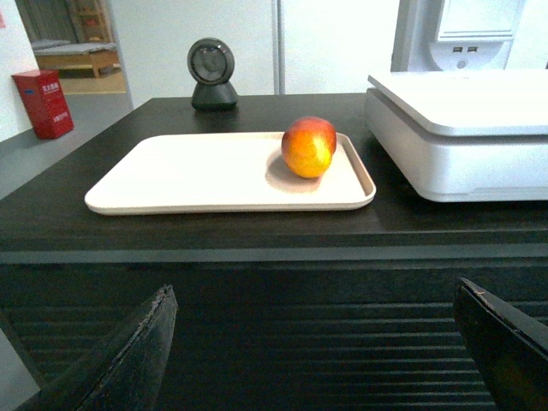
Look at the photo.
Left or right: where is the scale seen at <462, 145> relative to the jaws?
Right
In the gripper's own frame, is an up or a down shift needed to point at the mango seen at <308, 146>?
Down
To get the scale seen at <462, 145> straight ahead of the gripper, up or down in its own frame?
Down
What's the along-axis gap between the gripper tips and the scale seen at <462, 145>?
209 millimetres
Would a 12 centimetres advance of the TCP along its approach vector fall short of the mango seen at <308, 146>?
Yes
